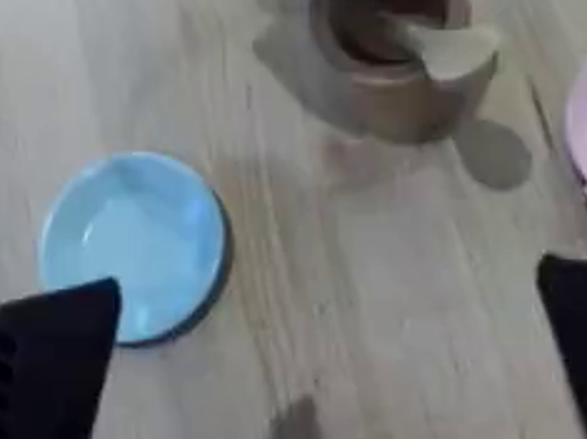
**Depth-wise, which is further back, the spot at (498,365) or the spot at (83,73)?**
The spot at (83,73).

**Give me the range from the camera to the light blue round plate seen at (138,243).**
38.2 centimeters.

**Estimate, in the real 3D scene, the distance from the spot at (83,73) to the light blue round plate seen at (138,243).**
8.6 centimeters.

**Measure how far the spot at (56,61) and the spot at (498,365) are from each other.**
23.5 centimeters.

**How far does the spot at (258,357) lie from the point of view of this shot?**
36.4 centimeters.

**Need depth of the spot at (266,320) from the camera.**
36.7 centimeters.

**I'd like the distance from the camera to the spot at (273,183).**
38.0 centimeters.

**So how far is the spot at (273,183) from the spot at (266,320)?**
5.7 centimeters.

